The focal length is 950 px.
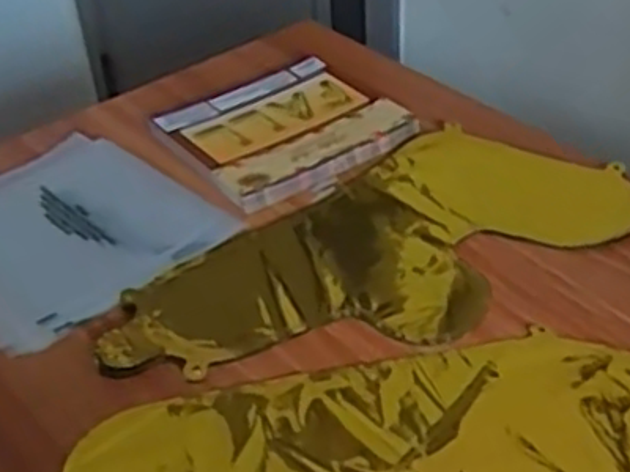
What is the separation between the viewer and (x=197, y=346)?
2.182ft

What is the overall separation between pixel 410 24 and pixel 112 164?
26.77 inches

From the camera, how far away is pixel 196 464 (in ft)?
1.942

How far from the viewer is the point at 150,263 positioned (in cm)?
76.0

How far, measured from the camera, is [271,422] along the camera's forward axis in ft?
2.049

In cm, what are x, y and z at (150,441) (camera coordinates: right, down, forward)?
(-10.4, 13.1, 60.7)

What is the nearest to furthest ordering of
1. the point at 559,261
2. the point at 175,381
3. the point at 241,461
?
the point at 241,461 < the point at 175,381 < the point at 559,261

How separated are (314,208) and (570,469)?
1.076 feet

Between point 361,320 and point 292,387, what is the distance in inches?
3.03

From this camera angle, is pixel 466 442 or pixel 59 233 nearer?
pixel 466 442

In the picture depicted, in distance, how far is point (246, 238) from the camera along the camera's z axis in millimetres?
774

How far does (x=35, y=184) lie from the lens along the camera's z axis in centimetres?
84.8

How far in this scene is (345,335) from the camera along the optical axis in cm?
67.9

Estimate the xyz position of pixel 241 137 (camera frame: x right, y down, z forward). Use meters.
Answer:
(-0.066, -0.089, 0.874)

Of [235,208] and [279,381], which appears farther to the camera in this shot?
[235,208]

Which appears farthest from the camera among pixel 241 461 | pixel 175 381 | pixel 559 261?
pixel 559 261

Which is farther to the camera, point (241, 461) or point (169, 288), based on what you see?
point (169, 288)

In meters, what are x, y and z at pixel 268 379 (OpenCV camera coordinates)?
(-0.032, 0.099, 0.651)

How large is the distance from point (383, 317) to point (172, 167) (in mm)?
277

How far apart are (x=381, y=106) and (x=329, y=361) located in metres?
0.319

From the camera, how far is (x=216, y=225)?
78.5 cm

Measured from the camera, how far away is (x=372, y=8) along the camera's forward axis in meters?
1.372

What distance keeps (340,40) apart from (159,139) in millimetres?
287
